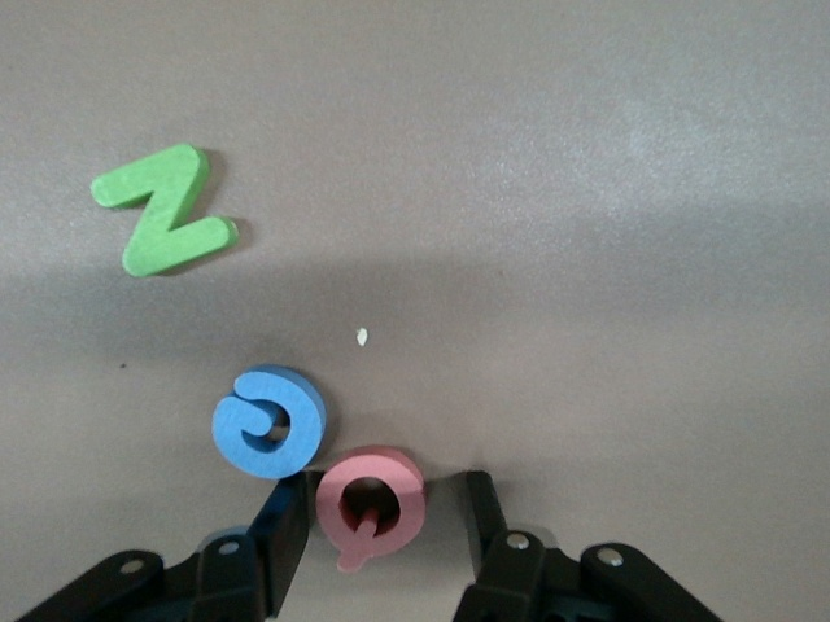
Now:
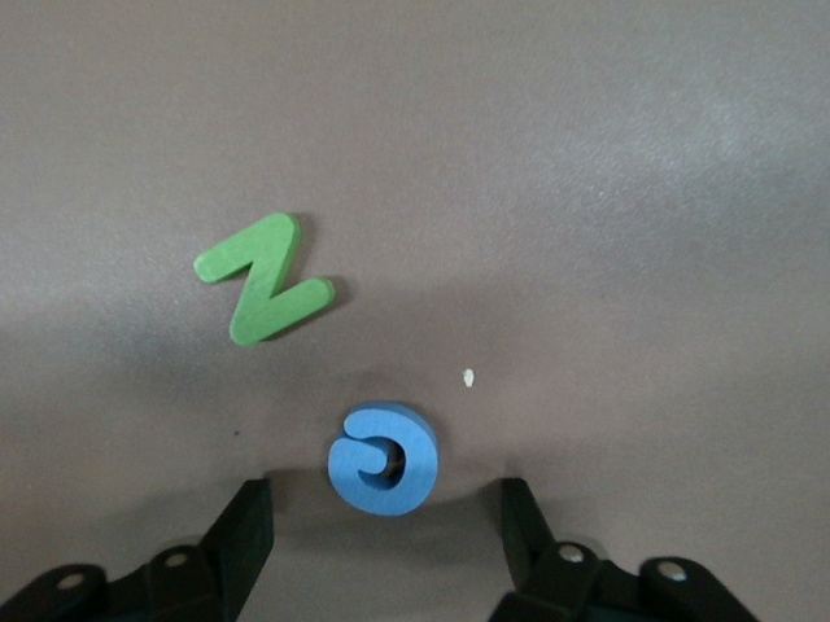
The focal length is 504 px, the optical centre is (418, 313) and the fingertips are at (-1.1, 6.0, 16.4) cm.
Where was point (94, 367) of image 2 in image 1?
out of view
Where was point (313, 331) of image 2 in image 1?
[211, 271]
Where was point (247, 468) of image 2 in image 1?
[131, 403]
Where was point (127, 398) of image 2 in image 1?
[9, 318]
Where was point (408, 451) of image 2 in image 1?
[294, 419]
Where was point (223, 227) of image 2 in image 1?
[129, 153]
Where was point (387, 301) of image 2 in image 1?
[289, 250]
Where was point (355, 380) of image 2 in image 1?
[250, 326]
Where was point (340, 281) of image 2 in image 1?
[244, 224]
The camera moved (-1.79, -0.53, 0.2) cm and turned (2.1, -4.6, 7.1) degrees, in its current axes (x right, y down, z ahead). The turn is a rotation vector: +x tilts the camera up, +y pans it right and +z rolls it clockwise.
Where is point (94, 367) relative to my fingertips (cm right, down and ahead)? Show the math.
Match in image 1: out of view, so can't triangulate
Estimated depth ~ 15.5 cm
Right of the camera = (x - centre x) * depth / focal length = (94 - 418) * 15.5 / 504 = -10.0 cm
Down from the camera = (y - centre y) * depth / focal length = (367 - 313) * 15.5 / 504 = 1.7 cm
From the fingertips = (right, down, depth) - fingertips = (-10.0, 1.7, 15.5) - (-1.1, 6.0, 16.4) = (-8.9, -4.3, -0.9) cm
Between the fingers? no
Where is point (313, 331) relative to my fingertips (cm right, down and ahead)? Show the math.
Match in image 1: (211, 271)
Lens distortion: small
Corrected for the turn = (211, 271) rotated by (-2.1, 4.6, -7.1) degrees = (255, 313)
Shift in x = 255 - 313 = -58 px
Pixels from centre = 255 - 418 = -163 px
Depth = (focal length * move right - pixels from centre * move ahead) / shift = (504 * (-1.79) - (-163) * 0.2) / (-58) = (-902.16 - (-32.6)) / (-58) = -869.56 / (-58) = 15.0 cm
Right of the camera = (x - centre x) * depth / focal length = (313 - 418) * 15.0 / 504 = -3.1 cm
Down from the camera = (y - centre y) * depth / focal length = (331 - 313) * 15.0 / 504 = 0.5 cm
From the fingertips = (right, down, depth) - fingertips = (-3.1, 0.5, 15.0) - (-1.1, 6.0, 16.4) = (-2.0, -5.5, -1.4) cm
Between the fingers? no
